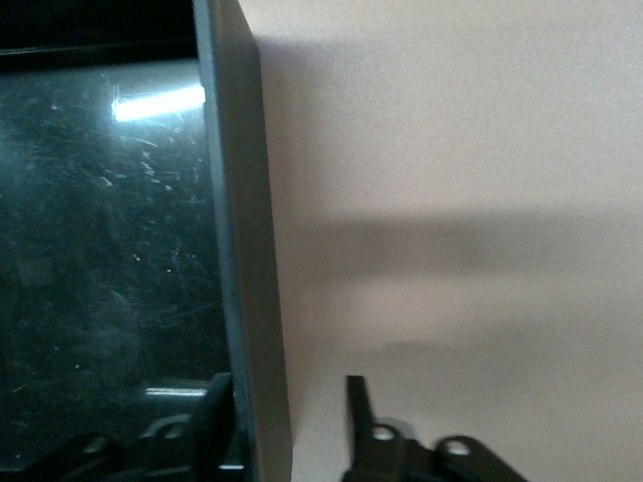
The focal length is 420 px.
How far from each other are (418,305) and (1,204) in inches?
8.33

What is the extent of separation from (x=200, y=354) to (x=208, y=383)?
17 millimetres

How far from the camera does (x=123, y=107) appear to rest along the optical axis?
7.67 inches

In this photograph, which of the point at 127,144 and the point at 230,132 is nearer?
the point at 230,132

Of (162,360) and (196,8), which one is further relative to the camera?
(162,360)

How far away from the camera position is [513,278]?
19.7cm

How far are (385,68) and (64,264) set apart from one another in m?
0.182

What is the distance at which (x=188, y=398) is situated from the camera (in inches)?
8.58

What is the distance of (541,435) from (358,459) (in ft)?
0.503

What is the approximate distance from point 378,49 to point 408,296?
113 millimetres

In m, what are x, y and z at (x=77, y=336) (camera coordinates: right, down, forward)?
(-0.127, 0.050, 0.216)

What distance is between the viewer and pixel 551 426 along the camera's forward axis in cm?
20.7

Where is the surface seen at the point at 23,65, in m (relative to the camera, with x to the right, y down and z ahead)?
(-0.139, -0.082, 0.194)

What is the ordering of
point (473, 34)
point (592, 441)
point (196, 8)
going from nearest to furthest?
point (196, 8)
point (473, 34)
point (592, 441)

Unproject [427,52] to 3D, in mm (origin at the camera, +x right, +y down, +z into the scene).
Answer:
(46, -82, 183)

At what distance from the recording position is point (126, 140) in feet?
0.648

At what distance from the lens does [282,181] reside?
19.7 centimetres

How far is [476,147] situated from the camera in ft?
0.617

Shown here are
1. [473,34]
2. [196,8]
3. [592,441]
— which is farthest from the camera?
[592,441]

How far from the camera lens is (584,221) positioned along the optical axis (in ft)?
0.624

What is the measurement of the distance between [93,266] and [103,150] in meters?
0.058

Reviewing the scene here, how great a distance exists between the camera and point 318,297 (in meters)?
0.205

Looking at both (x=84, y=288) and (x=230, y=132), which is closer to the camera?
(x=230, y=132)
